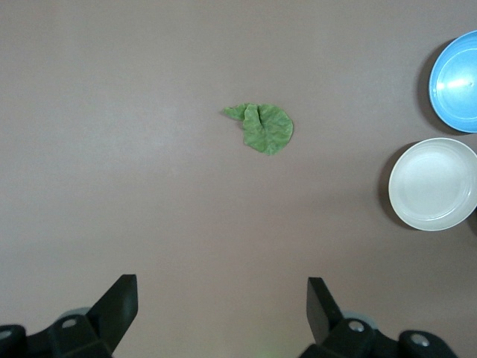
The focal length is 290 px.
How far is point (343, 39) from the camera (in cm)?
58.6
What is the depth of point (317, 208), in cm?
64.0
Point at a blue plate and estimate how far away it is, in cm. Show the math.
Pixel: (452, 82)
Endpoints: (453, 41), (453, 127)
Size in pixels = 127 - 41 = 86 px
Real size ≈ 16.8 cm
Distance from the camera = focal length · real size / size in pixels = 290 · 16.8 / 86 = 56.7 cm
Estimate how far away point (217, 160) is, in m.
0.629
